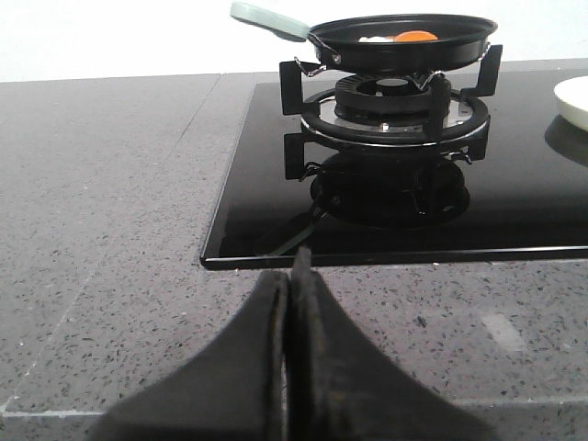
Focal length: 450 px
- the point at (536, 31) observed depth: 681 millimeters.
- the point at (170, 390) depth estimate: 63 millimeters.
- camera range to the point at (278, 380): 80 millimeters.
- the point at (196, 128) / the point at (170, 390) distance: 428 millimeters.
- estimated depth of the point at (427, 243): 254 millimeters.
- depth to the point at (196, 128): 470 millimeters.
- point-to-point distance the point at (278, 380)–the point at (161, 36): 683 millimeters.
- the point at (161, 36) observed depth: 674 millimeters.
